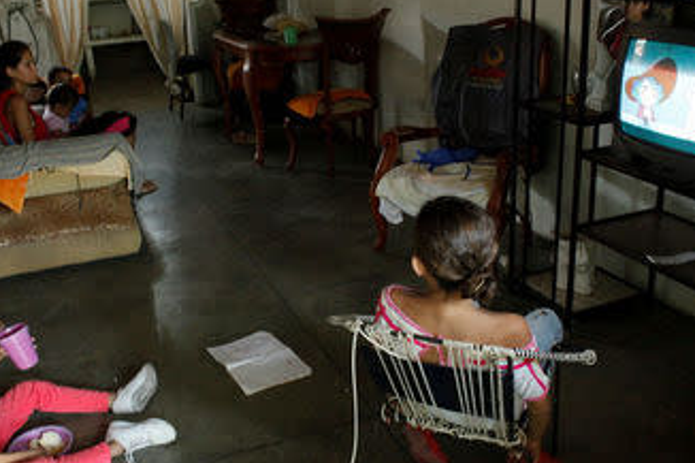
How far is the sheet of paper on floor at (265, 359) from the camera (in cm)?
260.4
